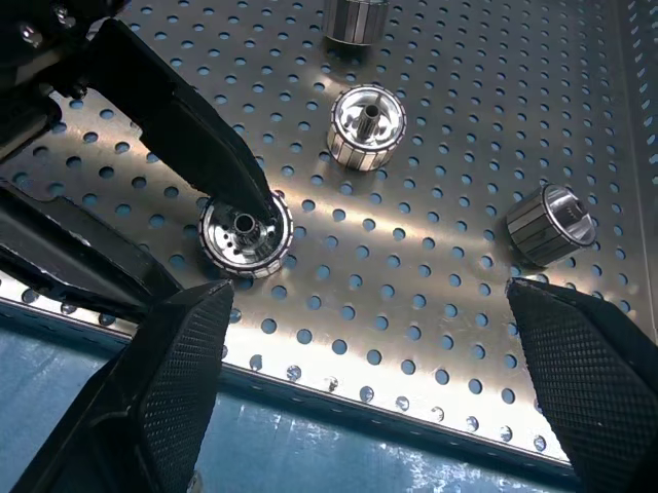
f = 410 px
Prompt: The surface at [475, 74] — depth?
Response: ~28 cm

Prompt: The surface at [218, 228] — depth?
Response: ~17 cm

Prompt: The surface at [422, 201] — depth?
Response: ~22 cm

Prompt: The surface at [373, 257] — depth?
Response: ~20 cm

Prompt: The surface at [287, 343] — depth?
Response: ~18 cm

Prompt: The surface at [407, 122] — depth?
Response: ~24 cm

